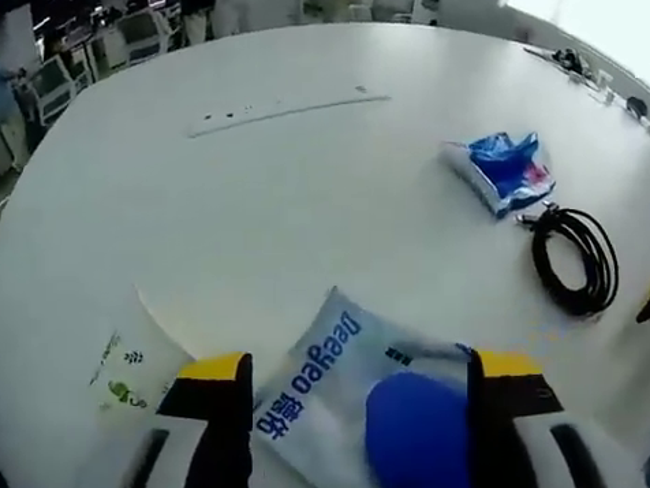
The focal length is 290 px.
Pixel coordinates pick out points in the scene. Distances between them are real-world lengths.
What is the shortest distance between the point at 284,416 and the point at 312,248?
0.410 feet

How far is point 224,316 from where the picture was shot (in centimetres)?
18.9

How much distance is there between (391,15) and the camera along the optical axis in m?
2.059

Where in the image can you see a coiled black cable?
(574, 259)

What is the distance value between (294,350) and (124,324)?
0.145 meters

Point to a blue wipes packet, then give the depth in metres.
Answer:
[504,166], 0.245 metres

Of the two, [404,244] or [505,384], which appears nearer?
[505,384]

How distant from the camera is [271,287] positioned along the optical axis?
7.96 inches

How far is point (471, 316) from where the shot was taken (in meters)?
0.183

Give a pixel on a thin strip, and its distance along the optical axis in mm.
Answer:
[292, 111], 350 mm

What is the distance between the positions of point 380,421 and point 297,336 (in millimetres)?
75

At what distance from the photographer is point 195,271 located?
8.28 inches

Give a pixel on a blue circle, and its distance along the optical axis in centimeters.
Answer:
(372, 416), 13.9 centimeters

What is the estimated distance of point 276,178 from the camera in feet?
0.885

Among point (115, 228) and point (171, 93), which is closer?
point (115, 228)

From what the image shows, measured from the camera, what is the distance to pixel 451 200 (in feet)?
0.821

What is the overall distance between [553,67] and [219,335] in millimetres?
1324

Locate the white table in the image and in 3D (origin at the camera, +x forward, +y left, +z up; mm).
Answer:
(256,204), at (251, 62, 35)

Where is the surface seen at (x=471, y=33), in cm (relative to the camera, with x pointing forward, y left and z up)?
(83.0, -57.4, 86.1)

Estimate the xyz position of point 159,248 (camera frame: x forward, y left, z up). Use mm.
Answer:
(224, 146, -5)

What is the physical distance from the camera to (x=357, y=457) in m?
0.127

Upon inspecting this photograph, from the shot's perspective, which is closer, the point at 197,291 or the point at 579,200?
the point at 197,291
